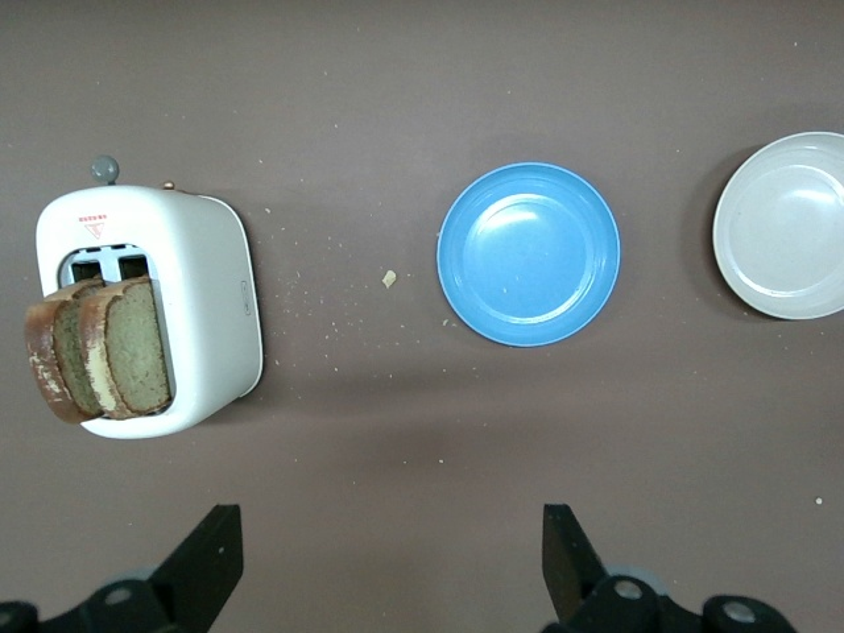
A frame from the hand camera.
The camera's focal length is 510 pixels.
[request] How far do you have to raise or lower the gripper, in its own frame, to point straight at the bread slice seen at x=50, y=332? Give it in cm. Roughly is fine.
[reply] You'd move 4 cm up.
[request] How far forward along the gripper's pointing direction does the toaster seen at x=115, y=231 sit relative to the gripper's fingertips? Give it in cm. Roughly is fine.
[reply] 27 cm in the pointing direction.
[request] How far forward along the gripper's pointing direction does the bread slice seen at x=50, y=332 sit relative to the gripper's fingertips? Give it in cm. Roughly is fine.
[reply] 21 cm in the pointing direction.
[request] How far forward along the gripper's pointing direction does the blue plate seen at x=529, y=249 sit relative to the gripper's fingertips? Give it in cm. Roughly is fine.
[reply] 42 cm in the pointing direction.
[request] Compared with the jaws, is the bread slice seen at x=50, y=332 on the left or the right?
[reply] I'm going with left.
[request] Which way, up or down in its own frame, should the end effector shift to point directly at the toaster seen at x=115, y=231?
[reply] The gripper should go up.
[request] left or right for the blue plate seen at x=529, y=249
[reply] Right for the blue plate seen at x=529, y=249.
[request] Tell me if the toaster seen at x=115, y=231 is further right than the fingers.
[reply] no
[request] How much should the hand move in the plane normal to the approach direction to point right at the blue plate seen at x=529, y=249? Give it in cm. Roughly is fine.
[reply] You'd move 12 cm right and 11 cm up.
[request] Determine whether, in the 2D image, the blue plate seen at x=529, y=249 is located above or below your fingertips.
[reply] The blue plate seen at x=529, y=249 appears above the fingertips in the 2D image.
